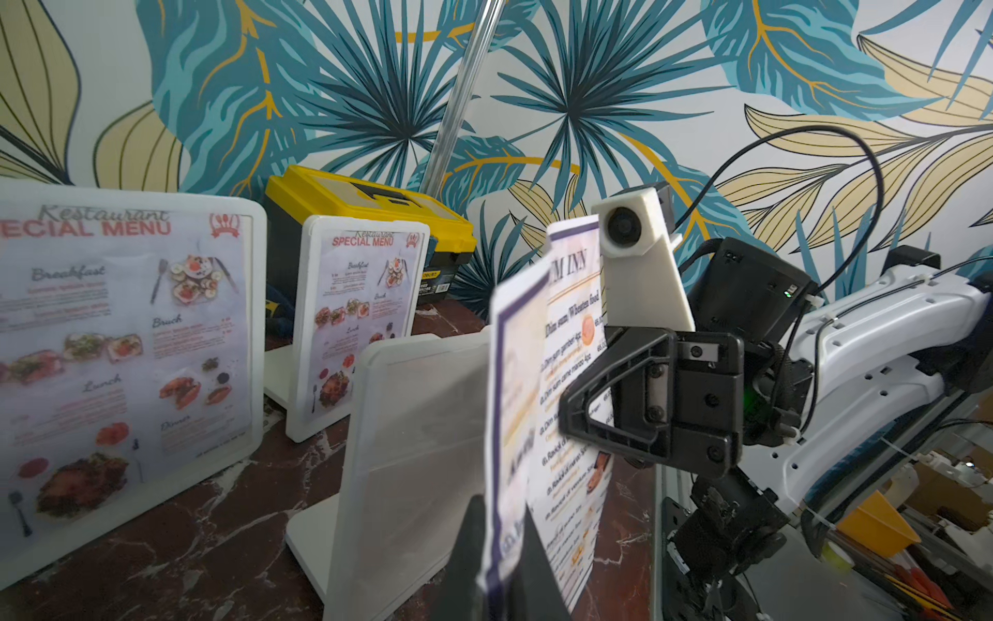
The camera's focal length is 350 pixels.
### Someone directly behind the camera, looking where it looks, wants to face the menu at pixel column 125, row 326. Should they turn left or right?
Left.

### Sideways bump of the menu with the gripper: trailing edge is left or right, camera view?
Right.

